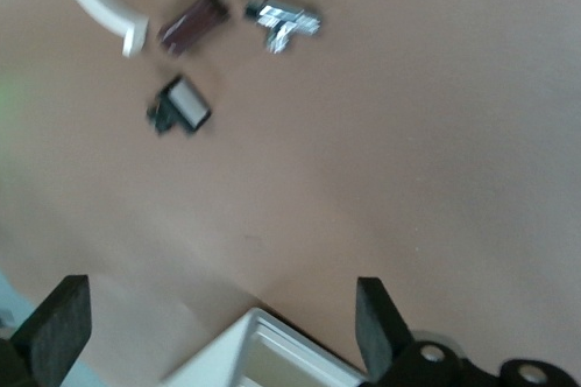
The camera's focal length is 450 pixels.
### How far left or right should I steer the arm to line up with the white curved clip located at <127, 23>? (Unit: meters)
0.099 meters left, roughly.

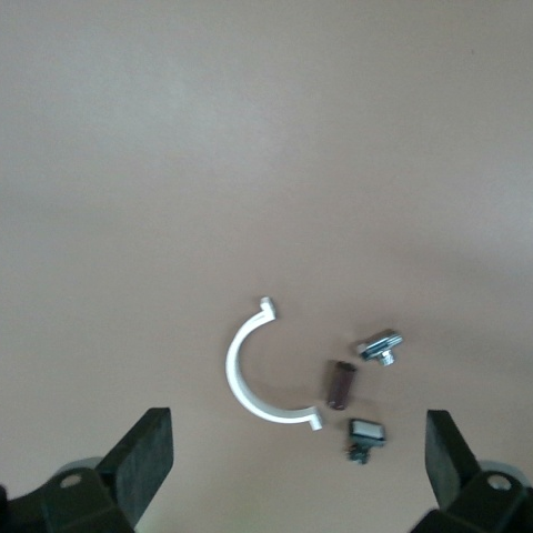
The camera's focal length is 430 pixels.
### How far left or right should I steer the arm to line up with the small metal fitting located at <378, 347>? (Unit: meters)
0.080 meters right, roughly.

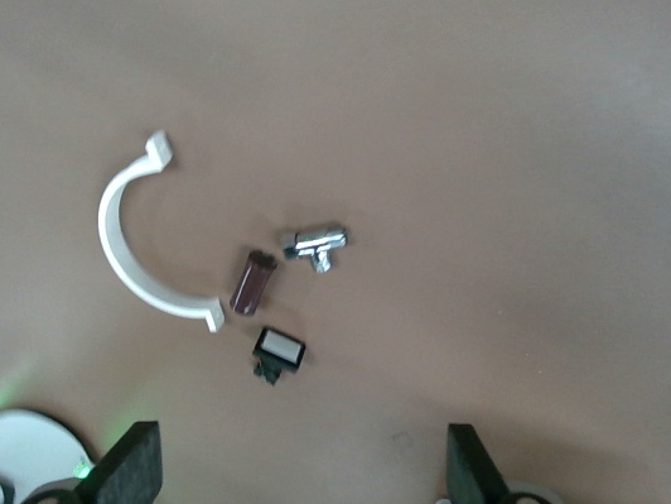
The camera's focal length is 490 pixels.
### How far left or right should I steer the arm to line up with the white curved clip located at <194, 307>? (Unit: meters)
0.133 meters left, roughly.

